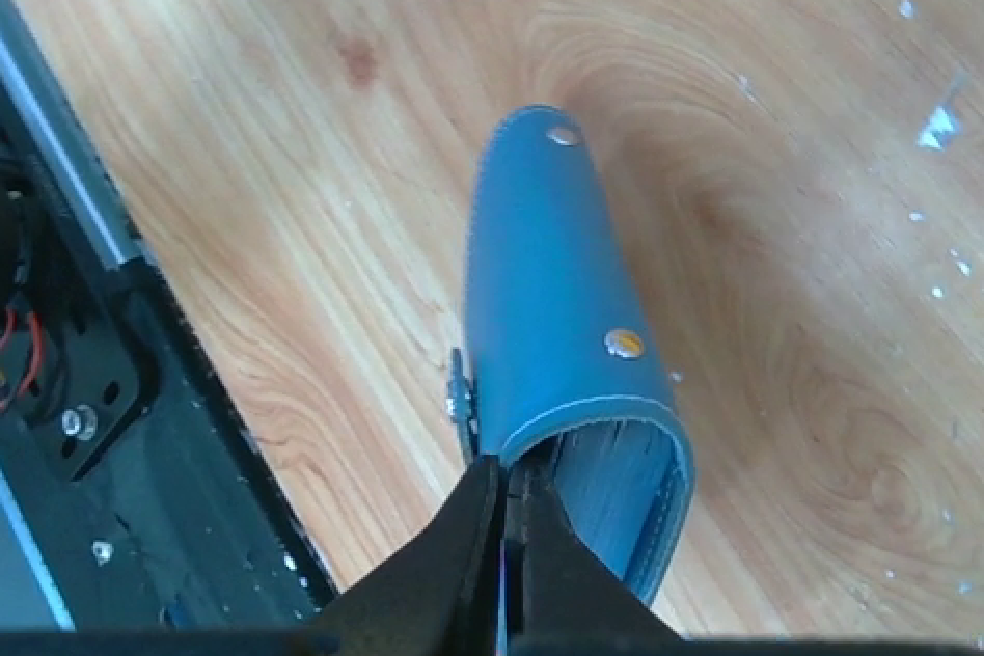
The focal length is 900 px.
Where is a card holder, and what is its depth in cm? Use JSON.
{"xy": [557, 306], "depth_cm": 15.3}
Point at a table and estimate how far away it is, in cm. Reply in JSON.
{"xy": [964, 453], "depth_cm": 20.2}
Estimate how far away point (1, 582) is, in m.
0.387
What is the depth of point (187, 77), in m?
0.320
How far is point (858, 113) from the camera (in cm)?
21.0
